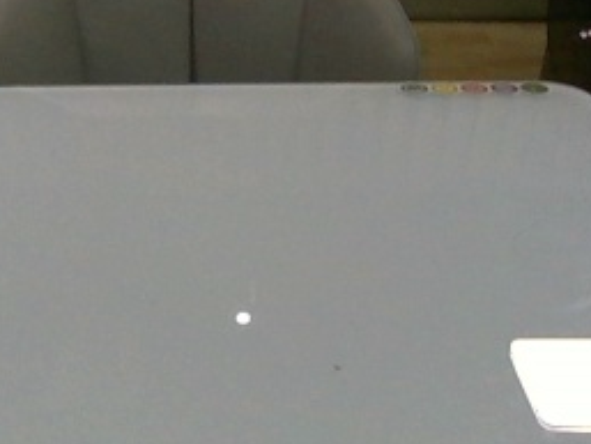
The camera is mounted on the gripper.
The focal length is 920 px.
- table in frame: YES
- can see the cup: NO
